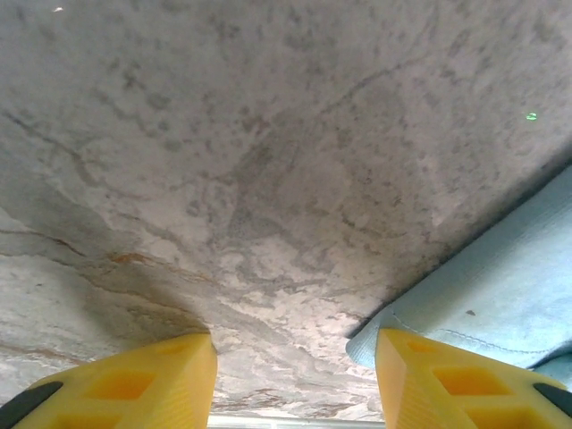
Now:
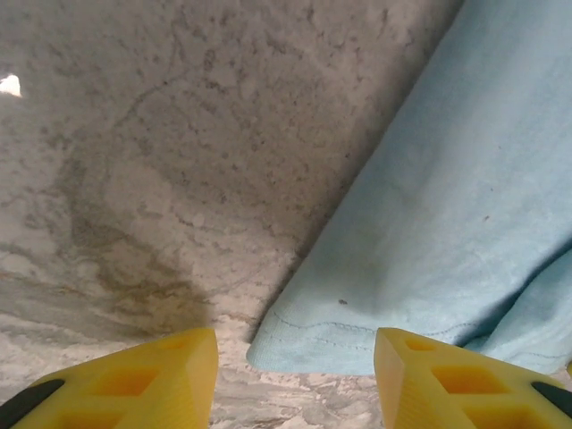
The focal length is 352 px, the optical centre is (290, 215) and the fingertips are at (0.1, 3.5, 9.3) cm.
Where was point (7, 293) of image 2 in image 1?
[144, 277]
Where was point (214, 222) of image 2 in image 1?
[376, 225]
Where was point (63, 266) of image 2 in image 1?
[208, 255]
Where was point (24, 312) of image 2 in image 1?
[155, 295]
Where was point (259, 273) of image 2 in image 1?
[395, 277]
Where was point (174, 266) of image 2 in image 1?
[316, 264]
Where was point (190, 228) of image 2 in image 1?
[350, 228]
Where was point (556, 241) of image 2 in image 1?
out of view
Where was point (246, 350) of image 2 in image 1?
[345, 345]
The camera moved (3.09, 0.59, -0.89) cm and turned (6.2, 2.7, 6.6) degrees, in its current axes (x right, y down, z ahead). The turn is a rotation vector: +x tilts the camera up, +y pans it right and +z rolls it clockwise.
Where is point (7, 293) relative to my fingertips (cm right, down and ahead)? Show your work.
Match in image 1: (144, 277)
Lens distortion: small
Without the rotation = (144, 277) rotated by (-6.2, -2.7, -6.6) degrees = (130, 337)
Shift in x = 130 - 7 = 123 px
Pixels from centre = 130 - 290 = -160 px
Depth = (focal length * move right - pixels from centre * move ahead) / shift = (352 * 3.09 - (-160) * (-0.89)) / 123 = (1087.68 - 142.4) / 123 = 945.28 / 123 = 7.7 cm
Right of the camera = (x - centre x) * depth / focal length = (7 - 290) * 7.7 / 352 = -6.2 cm
Down from the camera = (y - centre y) * depth / focal length = (293 - 215) * 7.7 / 352 = 1.7 cm
From the fingertips = (right, down, depth) - fingertips = (-6.2, 1.7, 7.7) - (0.1, 3.5, 9.3) = (-6.3, -1.8, -1.6) cm
Between the fingers? no
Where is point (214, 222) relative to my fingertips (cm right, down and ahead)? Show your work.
Match in image 1: (376, 225)
Lens distortion: small
Without the rotation = (376, 225) rotated by (-6.2, -2.7, -6.6) degrees = (362, 254)
Shift in x = 362 - 214 = 148 px
Pixels from centre = 362 - 290 = 72 px
Depth = (focal length * move right - pixels from centre * move ahead) / shift = (352 * 3.09 - 72 * (-0.89)) / 148 = (1087.68 - (-64.08)) / 148 = 1151.76 / 148 = 7.8 cm
Right of the camera = (x - centre x) * depth / focal length = (214 - 290) * 7.8 / 352 = -1.7 cm
Down from the camera = (y - centre y) * depth / focal length = (222 - 215) * 7.8 / 352 = 0.2 cm
From the fingertips = (right, down, depth) - fingertips = (-1.7, 0.2, 7.8) - (0.1, 3.5, 9.3) = (-1.8, -3.3, -1.5) cm
Between the fingers? no
